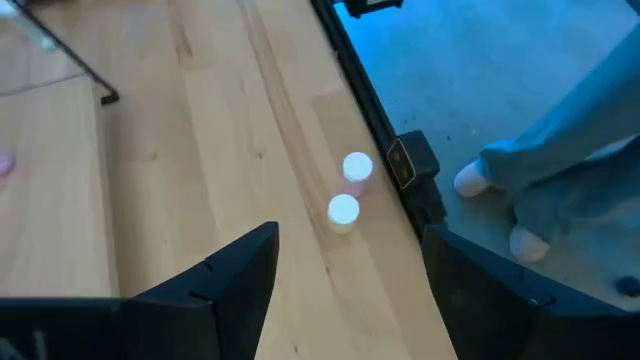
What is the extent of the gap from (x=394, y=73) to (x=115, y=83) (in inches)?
47.29

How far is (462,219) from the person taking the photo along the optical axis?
46.40 inches

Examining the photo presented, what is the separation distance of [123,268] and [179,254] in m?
0.057

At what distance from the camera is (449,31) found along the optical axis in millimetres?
1488

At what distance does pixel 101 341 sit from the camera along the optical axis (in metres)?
0.036

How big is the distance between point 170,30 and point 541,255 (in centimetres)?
122.8

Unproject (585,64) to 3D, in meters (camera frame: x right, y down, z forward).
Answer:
(1.164, -0.524, 1.418)

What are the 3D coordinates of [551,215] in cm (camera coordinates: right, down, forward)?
(72.7, 10.4, 101.9)

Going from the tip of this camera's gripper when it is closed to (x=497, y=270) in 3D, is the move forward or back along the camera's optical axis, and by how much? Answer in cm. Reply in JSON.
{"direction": "back", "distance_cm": 4.0}

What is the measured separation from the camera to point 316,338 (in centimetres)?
30.0

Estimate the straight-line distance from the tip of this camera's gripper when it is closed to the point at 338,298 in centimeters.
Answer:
22.3

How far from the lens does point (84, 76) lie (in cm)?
35.3

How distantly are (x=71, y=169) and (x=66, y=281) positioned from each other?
0.357ft

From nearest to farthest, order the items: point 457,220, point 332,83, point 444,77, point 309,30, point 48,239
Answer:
point 48,239 → point 332,83 → point 309,30 → point 457,220 → point 444,77

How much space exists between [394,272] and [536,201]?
3.165 ft

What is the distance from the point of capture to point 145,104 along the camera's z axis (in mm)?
393

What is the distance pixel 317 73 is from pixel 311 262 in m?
0.234

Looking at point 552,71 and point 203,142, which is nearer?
point 203,142

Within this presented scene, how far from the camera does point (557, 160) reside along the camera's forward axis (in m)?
0.889

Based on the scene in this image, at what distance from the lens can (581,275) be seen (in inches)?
43.64

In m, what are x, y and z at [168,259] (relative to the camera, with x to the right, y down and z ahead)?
(-0.157, 0.078, 0.327)

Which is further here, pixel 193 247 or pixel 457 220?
pixel 457 220

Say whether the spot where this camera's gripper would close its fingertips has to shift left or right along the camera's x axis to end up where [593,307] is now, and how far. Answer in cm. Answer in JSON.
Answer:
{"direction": "right", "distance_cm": 3.6}

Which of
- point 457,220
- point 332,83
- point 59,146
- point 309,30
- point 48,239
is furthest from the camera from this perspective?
point 457,220

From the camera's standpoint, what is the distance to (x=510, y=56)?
1434 mm

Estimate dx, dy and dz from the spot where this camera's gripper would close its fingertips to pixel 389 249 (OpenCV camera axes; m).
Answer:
(0.058, 0.049, 0.220)
